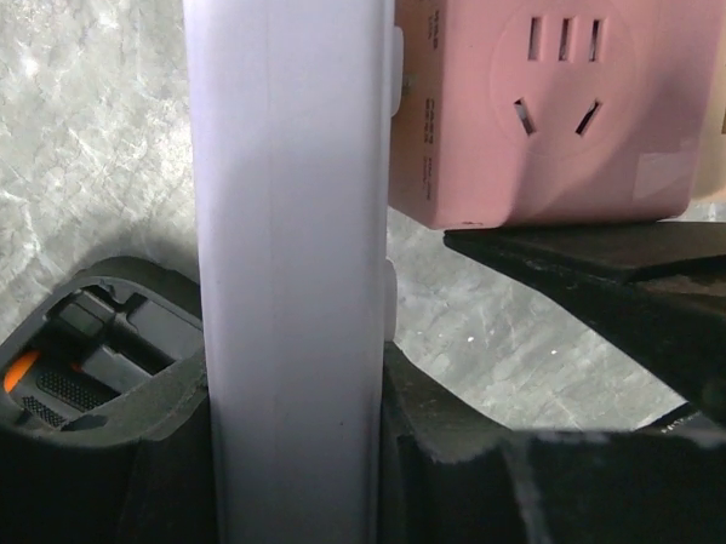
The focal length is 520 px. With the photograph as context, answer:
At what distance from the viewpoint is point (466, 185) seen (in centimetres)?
10.4

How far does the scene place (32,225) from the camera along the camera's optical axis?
0.725ft

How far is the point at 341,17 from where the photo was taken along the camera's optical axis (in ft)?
0.24

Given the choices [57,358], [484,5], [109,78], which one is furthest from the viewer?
[57,358]

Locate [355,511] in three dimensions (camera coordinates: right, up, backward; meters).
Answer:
(-0.001, -0.043, -0.093)

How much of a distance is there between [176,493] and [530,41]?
100mm

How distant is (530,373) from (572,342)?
1.06 inches

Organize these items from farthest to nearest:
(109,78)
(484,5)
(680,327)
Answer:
1. (109,78)
2. (484,5)
3. (680,327)

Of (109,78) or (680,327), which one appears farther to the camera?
(109,78)

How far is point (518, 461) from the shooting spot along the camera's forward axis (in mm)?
38

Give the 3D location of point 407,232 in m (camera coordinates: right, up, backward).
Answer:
(0.019, 0.018, -0.234)

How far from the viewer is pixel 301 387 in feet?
0.28

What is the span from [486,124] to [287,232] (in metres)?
0.05

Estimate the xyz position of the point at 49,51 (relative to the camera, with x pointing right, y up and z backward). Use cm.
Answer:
(-11.8, 8.3, -18.8)

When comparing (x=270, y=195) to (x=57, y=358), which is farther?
(x=57, y=358)

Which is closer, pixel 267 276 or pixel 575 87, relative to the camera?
pixel 267 276

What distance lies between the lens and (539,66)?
101 mm

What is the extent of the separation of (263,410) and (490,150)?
0.211 ft

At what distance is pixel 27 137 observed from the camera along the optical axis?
202 mm

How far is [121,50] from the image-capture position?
0.621 feet

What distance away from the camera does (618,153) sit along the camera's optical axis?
11.0cm

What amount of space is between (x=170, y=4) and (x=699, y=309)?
189mm

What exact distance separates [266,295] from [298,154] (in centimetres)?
2.2
